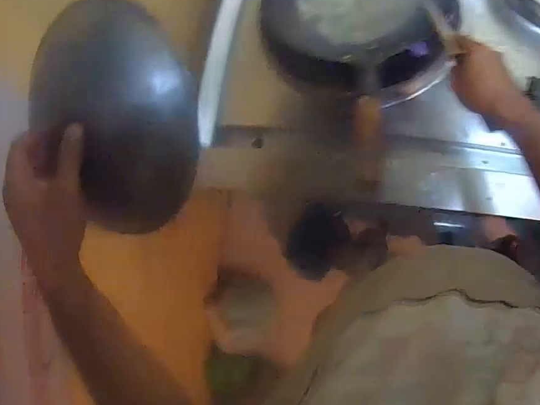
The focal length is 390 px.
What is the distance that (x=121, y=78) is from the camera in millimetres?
297

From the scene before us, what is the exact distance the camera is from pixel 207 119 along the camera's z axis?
74.9 cm

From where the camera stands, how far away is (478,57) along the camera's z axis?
364 mm

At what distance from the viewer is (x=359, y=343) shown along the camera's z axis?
0.263 meters

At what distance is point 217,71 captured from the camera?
0.741 m

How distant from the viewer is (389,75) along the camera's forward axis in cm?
63.3

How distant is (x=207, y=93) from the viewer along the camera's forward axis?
2.449ft

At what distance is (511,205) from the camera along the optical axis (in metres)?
0.719
